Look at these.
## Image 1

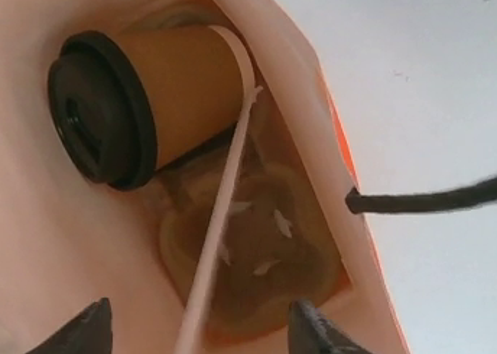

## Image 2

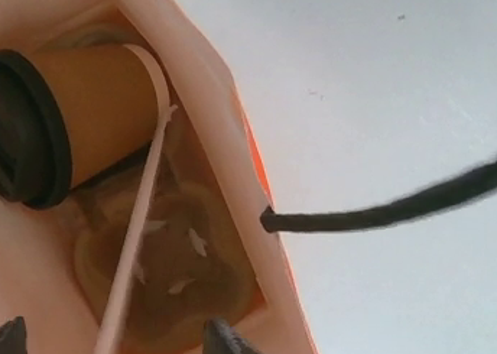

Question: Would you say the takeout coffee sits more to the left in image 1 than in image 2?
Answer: no

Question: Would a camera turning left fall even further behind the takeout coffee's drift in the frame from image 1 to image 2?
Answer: no

